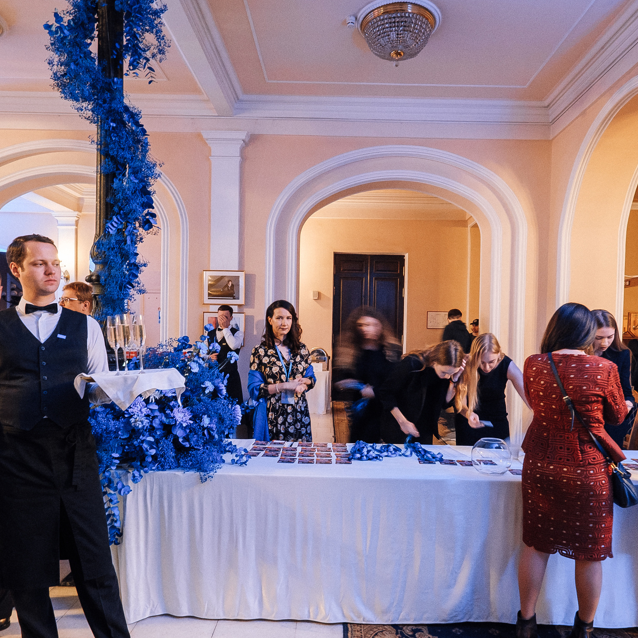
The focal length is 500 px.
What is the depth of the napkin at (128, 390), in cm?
187.1
